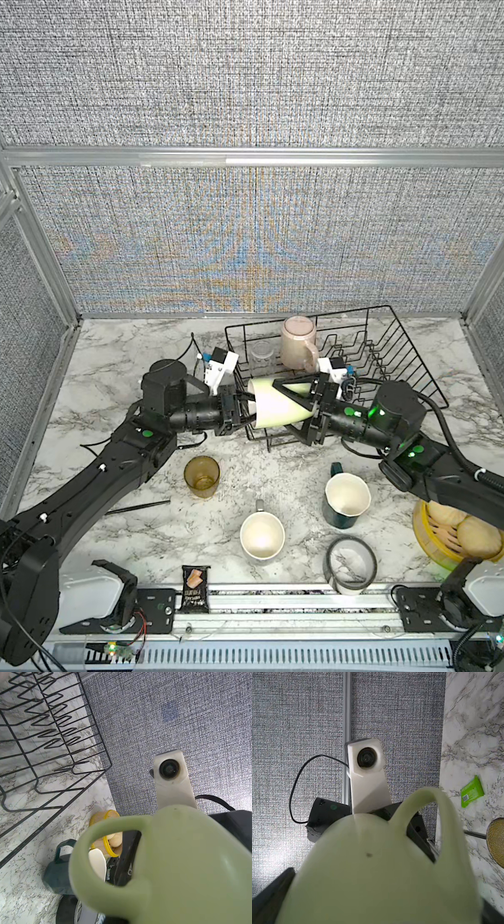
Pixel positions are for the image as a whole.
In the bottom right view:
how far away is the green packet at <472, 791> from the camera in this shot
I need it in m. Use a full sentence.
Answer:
From where the picture was taken, the green packet at <472, 791> is about 0.40m away.
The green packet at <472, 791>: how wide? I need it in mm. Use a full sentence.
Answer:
In reality, the green packet at <472, 791> is 44mm wide.
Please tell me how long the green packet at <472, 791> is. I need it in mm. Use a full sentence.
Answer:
In the real world, the longest dimension of the green packet at <472, 791> is about 65mm.
